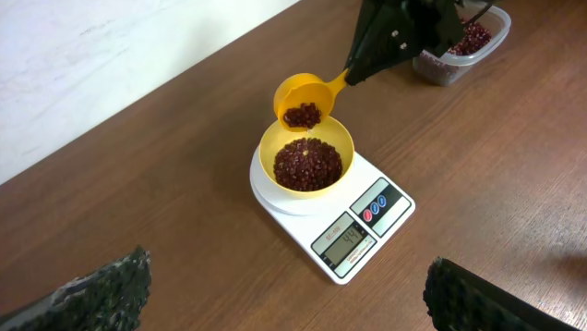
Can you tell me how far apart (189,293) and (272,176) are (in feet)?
0.60

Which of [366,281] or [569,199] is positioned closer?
[366,281]

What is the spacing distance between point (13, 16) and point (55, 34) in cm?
4.5

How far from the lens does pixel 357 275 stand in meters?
0.38

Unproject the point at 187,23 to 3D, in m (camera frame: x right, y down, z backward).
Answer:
(-0.190, -0.254, -0.535)

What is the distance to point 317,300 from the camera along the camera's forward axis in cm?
36.6

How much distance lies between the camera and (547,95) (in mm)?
500

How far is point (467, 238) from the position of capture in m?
0.39

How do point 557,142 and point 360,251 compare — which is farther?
point 557,142

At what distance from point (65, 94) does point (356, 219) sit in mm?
484

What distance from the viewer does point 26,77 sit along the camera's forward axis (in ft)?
1.38

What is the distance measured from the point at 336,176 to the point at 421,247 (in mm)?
145

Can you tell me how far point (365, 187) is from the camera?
413 millimetres

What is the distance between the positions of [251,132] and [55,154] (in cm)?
33.8

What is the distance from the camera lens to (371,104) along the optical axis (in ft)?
1.69

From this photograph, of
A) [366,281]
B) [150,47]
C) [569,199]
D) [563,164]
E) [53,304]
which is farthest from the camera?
[150,47]

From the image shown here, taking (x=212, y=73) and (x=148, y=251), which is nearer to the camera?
(x=148, y=251)

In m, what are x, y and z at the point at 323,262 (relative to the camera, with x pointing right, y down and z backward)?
(0.037, 0.119, -0.370)

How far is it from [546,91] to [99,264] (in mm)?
751

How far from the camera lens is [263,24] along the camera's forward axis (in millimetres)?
650

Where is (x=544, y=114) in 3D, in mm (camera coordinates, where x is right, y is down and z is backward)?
(408, -83, -483)

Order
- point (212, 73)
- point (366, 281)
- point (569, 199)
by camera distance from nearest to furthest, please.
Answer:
point (366, 281) → point (569, 199) → point (212, 73)

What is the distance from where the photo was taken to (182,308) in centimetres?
37.2
